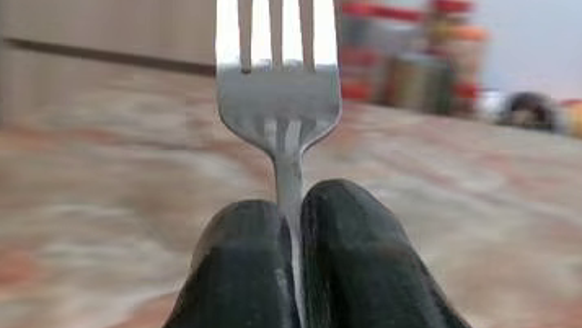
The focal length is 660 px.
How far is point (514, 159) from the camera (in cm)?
80.6
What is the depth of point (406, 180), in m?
0.653
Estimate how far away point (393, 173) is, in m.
0.666
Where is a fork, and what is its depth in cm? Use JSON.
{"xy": [279, 106], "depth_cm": 12.7}
